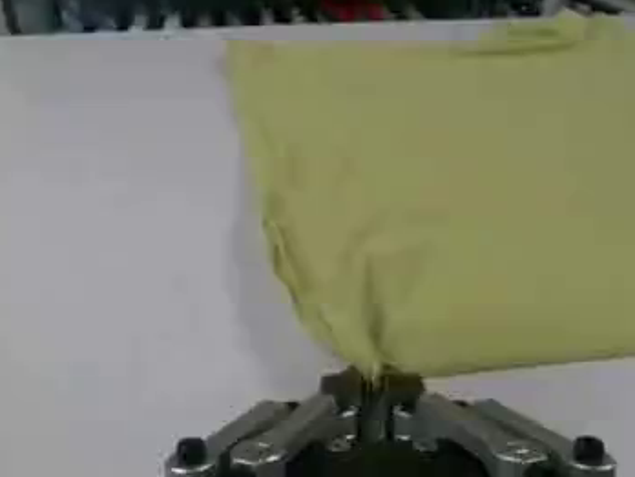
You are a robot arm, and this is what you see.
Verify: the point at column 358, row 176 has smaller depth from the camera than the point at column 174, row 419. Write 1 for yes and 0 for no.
0
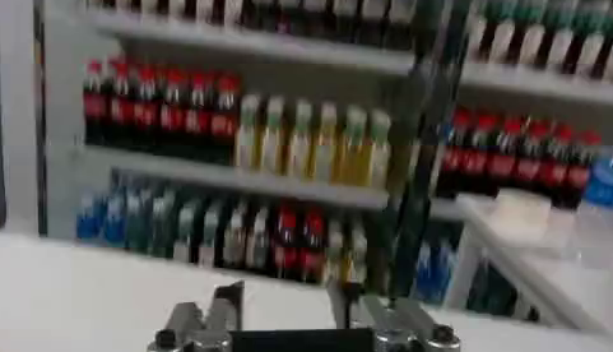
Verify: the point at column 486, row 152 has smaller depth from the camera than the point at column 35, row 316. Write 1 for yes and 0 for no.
0
